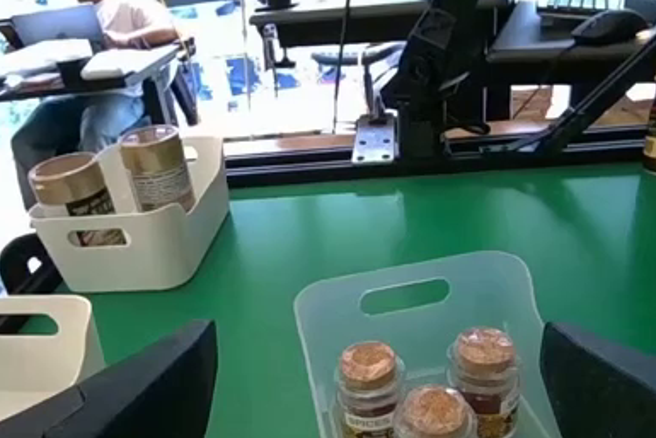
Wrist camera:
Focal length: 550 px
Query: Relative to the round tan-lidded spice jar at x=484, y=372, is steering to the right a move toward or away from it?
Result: Toward
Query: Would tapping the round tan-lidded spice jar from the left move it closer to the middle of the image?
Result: No
